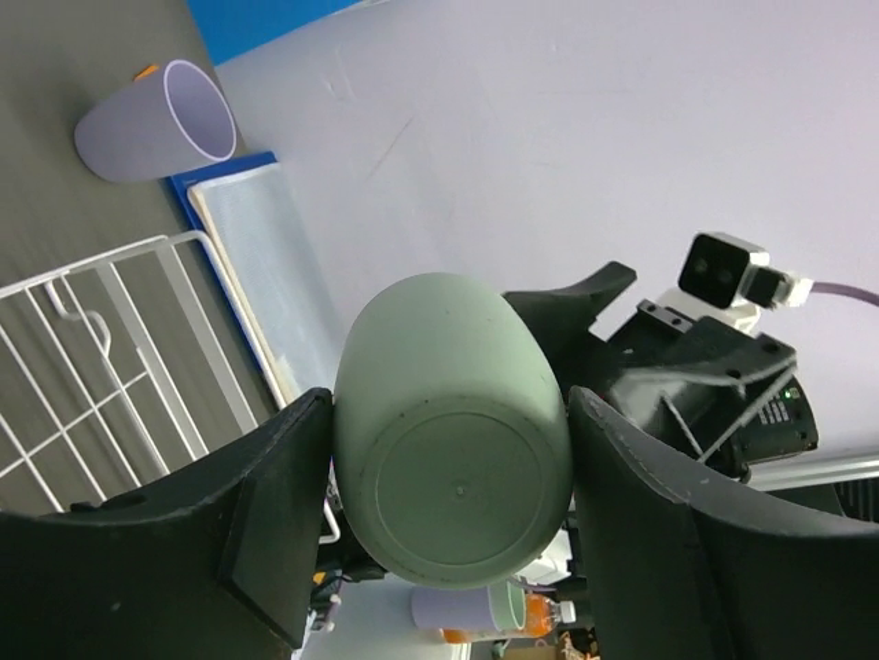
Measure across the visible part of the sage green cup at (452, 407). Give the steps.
Actual size ≈ 8.5 cm
Endpoints: (452, 275), (452, 587)
Size in pixels = 587 − 275 = 312 px
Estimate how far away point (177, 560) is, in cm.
6.3
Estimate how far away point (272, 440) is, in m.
0.103
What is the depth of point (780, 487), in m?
0.791
